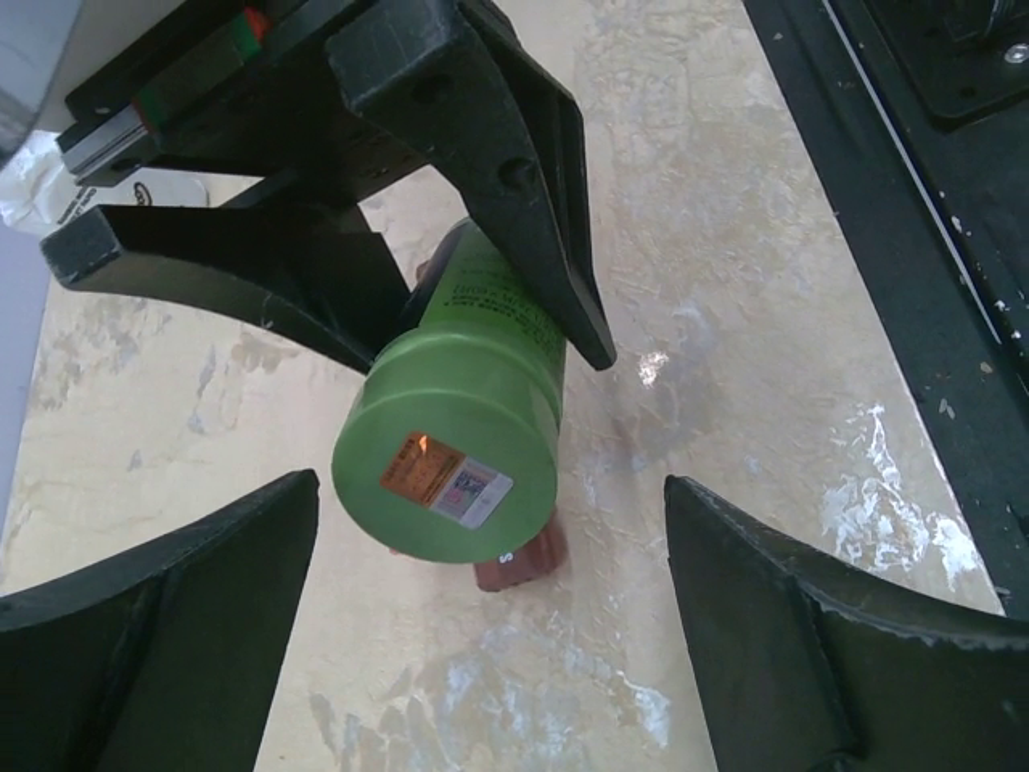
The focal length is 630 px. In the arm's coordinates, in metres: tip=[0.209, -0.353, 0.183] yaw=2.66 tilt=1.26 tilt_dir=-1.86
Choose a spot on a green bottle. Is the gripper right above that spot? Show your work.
Green bottle: at (444, 459)
Going straight down, the gripper lands at: (490, 494)
Gap right in the picture ≈ 0.002 m
Gap up in the picture ≈ 0.003 m
Picture right, in the arm's axes = (cos(yaw), sin(yaw)) = (cos(2.66), sin(2.66)) = (-0.886, 0.463)
Picture up, in the arm's axes = (-sin(yaw), cos(yaw)) = (-0.463, -0.886)
Move = gap right × picture right + gap up × picture up = 0.002 × (-0.886, 0.463) + 0.003 × (-0.463, -0.886) = (-0.003, -0.002) m
Goal = tip + move = (0.209, -0.353) + (-0.003, -0.002) = (0.206, -0.355) m
Length of the move = √((-0.003)² + (-0.002)²) = 0.004 m
Lined up (within 0.02 m)? 0.004 < 0.02, so yes
